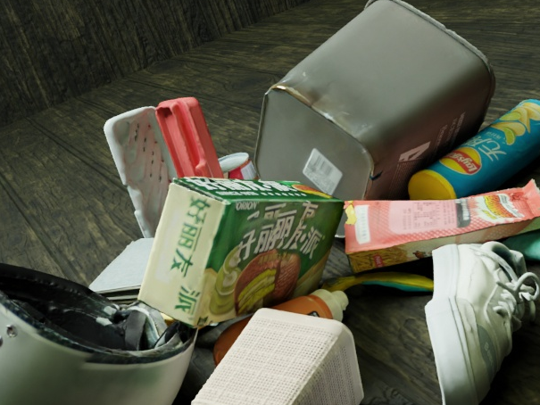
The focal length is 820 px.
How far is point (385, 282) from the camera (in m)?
0.819
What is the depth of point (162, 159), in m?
0.991
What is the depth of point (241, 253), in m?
0.743
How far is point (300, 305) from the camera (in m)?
0.739
